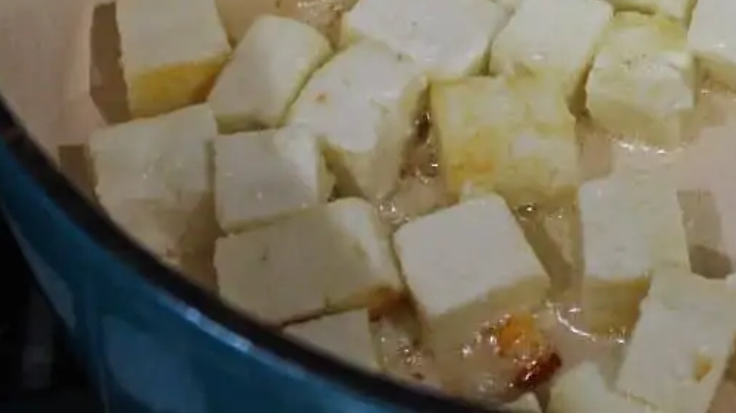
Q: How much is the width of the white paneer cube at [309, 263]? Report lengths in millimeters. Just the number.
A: 13
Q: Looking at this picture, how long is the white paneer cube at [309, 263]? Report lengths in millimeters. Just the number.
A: 22
